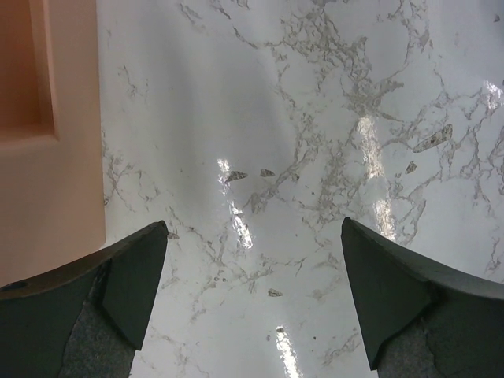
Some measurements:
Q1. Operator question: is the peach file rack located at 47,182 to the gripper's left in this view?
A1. yes

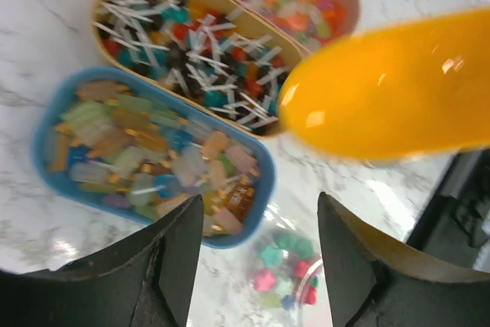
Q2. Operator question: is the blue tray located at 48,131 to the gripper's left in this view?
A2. yes

